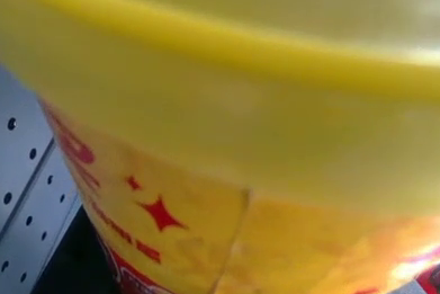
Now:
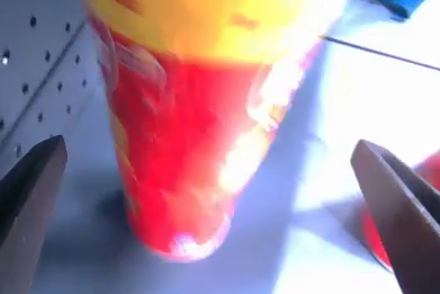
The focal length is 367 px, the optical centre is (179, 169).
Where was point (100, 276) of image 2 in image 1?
out of view
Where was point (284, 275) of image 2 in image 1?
out of view
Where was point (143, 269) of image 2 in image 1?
out of view
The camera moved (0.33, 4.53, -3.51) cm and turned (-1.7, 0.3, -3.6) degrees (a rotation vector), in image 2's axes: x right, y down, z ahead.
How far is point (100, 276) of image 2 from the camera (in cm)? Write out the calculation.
Same point in image 1: out of view, so can't triangulate
Depth ≈ 21.6 cm
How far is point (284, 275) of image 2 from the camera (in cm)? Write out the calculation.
Same point in image 1: out of view, so can't triangulate
Depth ≈ 22.4 cm
